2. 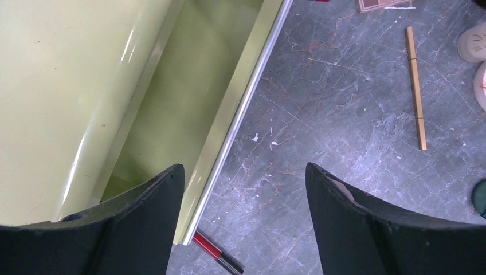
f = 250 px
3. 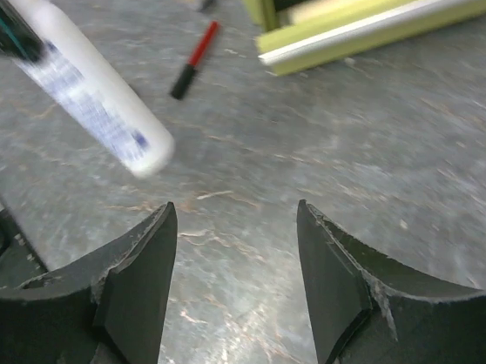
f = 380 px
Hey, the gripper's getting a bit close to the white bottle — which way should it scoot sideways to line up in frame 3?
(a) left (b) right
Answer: (a)
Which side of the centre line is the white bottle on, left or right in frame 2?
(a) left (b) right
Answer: (b)
